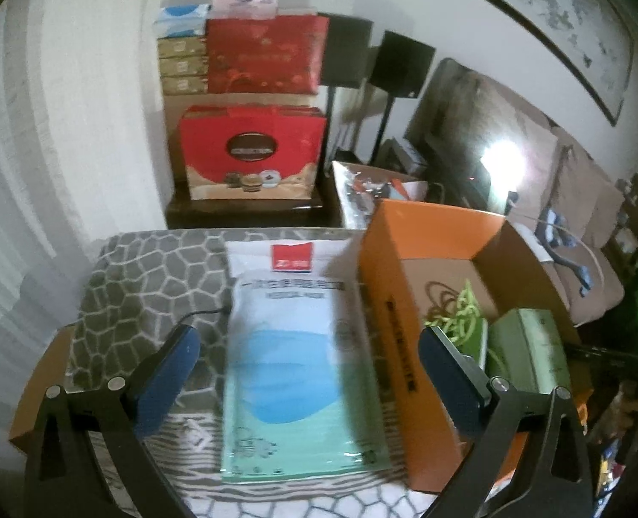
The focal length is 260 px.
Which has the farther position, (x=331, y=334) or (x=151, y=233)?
(x=151, y=233)

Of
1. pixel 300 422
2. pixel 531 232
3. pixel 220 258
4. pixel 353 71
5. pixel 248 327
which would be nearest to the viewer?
pixel 300 422

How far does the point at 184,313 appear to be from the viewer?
254 millimetres

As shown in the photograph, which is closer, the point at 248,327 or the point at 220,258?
the point at 248,327

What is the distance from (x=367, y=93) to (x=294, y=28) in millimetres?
557

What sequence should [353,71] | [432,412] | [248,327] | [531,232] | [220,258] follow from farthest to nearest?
[531,232] → [353,71] → [220,258] → [248,327] → [432,412]

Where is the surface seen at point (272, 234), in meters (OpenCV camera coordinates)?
(-0.061, -0.033, 0.347)

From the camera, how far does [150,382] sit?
0.063 meters

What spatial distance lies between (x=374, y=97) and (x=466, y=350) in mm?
1004

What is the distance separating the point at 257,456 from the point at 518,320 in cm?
29.7

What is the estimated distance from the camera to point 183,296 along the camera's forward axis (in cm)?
26.6

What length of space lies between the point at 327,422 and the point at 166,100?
0.717 meters

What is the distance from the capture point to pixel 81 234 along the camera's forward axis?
0.867 feet

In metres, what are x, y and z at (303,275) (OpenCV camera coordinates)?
(-0.017, 0.018, 0.288)

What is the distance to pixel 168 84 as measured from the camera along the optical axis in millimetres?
463

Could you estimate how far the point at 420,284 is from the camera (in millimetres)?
335

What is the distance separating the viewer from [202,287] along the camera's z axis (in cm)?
27.9

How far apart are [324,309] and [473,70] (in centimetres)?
113.7

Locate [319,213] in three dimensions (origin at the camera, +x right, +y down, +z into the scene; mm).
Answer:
(0, -123, 708)

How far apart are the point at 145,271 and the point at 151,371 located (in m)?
0.263

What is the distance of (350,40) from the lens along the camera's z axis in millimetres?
513

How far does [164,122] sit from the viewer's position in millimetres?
515

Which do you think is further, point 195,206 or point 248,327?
point 195,206
